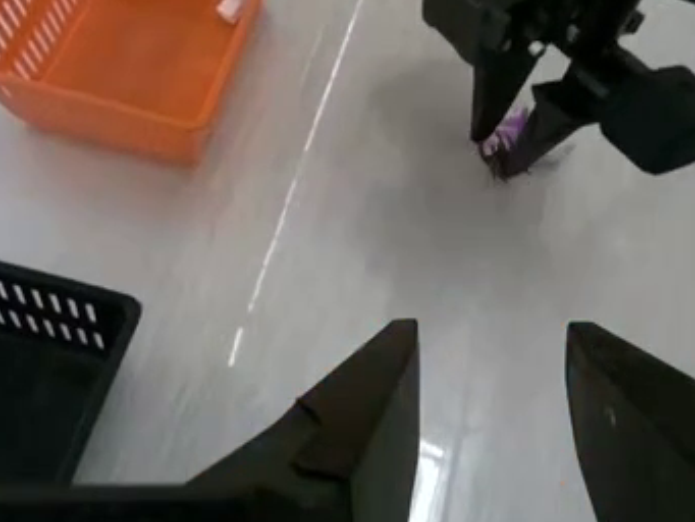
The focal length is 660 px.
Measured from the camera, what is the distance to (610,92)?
0.885ft

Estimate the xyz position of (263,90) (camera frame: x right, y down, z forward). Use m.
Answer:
(-0.045, -0.095, 0.375)

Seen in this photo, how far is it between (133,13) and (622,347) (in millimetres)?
363

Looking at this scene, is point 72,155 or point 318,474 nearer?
point 318,474

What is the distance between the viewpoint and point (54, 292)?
27.0cm

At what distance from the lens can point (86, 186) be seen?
0.341 m

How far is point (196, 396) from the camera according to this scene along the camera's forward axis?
308 mm

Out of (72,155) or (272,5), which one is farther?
(272,5)

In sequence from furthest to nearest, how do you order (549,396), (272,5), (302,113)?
(272,5), (302,113), (549,396)

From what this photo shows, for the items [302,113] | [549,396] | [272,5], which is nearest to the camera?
[549,396]

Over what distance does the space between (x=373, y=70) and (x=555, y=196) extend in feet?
0.427

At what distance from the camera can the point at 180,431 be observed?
11.87 inches

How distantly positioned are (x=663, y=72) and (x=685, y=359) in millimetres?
161

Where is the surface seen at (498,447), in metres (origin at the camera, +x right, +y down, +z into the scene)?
(0.072, 0.089, 0.312)

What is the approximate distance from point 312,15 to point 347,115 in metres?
0.075

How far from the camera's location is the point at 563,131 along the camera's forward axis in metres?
0.313

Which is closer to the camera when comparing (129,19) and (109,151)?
(109,151)

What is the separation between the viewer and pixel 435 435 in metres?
0.311

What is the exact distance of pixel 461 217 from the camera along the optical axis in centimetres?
35.7

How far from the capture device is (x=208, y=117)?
0.299m

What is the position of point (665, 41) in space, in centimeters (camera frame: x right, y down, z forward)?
(22.1, -15.2, 42.8)

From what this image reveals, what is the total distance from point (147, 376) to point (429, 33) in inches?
10.10
